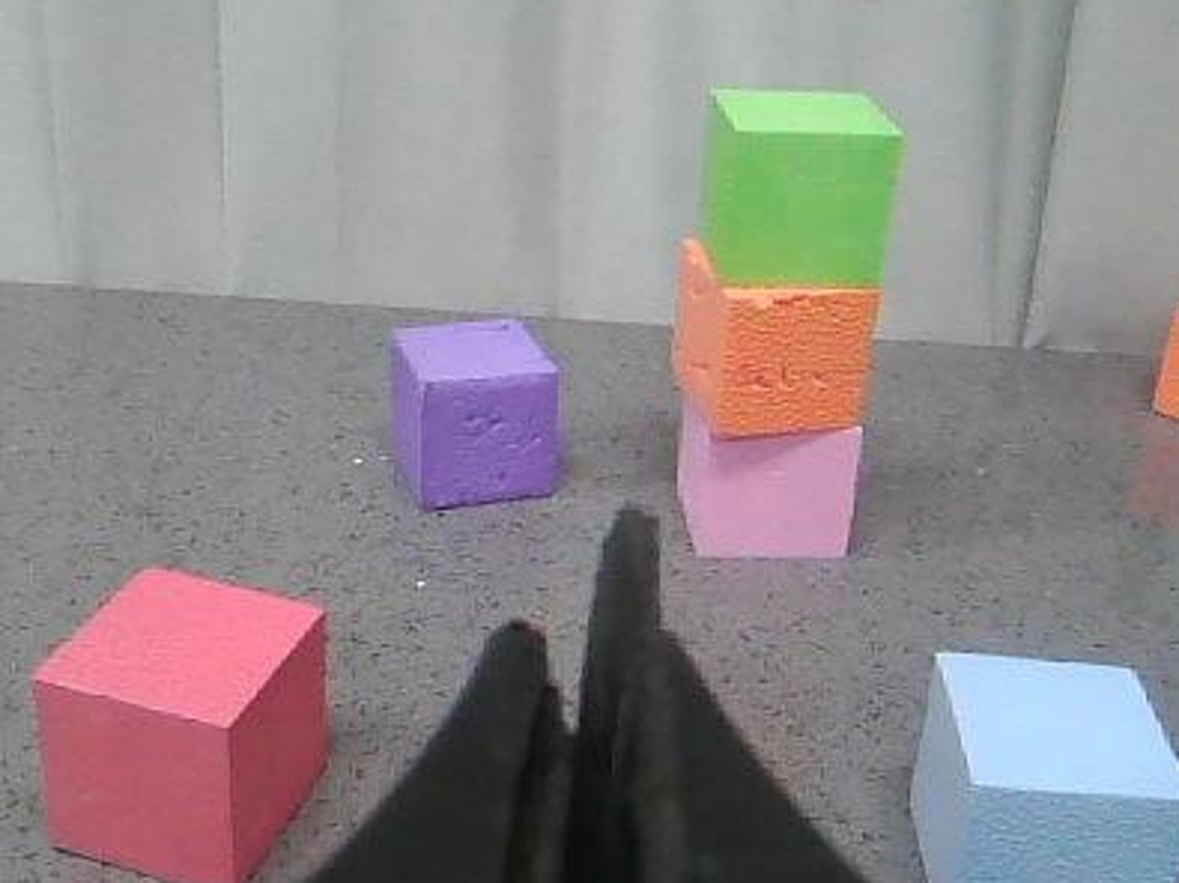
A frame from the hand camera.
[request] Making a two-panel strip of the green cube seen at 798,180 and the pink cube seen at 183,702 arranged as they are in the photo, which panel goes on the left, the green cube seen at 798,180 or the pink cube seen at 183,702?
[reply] the pink cube
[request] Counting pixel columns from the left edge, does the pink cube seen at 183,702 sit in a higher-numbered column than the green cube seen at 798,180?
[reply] no
